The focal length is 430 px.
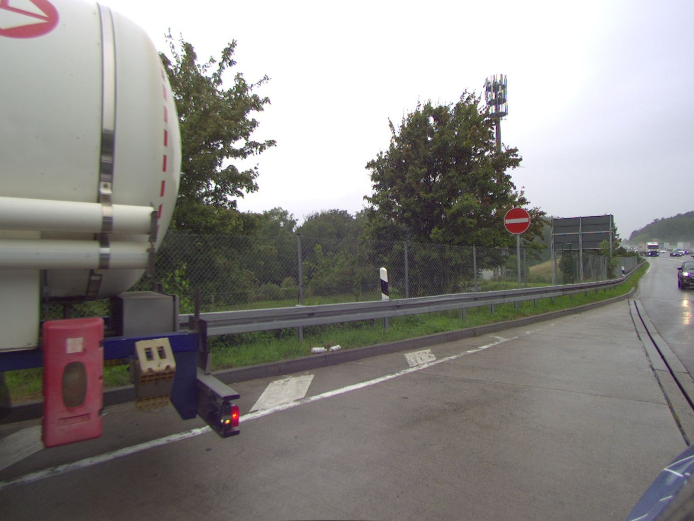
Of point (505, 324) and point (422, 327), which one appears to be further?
point (505, 324)

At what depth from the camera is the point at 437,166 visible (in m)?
18.8

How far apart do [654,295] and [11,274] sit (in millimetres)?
23875

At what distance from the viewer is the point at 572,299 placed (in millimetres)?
14514

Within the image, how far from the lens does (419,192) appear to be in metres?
18.3

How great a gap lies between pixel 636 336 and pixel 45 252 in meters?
10.1

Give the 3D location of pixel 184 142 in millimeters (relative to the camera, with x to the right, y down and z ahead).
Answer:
(-1140, -801, 2987)

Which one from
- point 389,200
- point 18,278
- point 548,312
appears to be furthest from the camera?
point 389,200

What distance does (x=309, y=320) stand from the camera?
657 centimetres

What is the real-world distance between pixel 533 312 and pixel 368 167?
11645 millimetres

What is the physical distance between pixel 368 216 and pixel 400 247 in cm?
274

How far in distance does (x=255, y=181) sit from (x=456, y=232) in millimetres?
9450

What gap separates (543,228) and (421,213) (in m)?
6.10

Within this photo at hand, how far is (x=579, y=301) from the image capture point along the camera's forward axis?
14.4 m

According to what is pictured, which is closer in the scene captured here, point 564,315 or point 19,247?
point 19,247

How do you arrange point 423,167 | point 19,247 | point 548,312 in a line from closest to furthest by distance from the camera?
point 19,247 → point 548,312 → point 423,167

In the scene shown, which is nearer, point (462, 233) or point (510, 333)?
point (510, 333)

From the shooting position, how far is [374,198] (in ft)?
65.0

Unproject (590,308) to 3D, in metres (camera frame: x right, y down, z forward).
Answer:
(7.63, 1.42, 13.75)

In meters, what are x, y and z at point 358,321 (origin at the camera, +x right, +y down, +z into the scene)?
(0.23, 1.12, 8.35)

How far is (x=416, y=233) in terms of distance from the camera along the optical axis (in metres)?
18.6

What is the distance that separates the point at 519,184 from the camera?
785 inches

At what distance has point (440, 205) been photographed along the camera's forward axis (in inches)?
728
